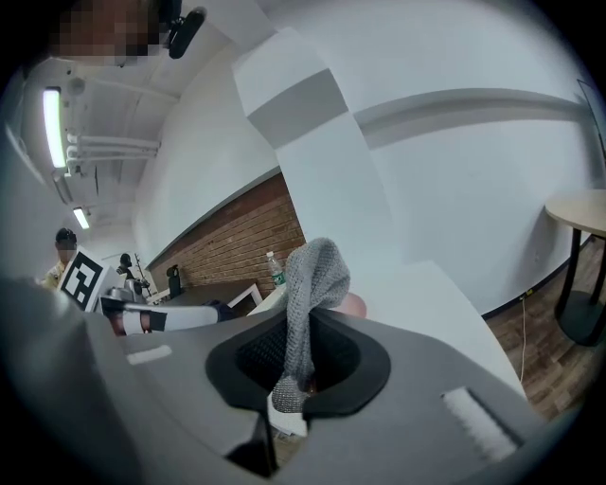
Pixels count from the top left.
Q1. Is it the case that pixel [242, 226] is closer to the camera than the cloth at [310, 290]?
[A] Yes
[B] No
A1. [B] No

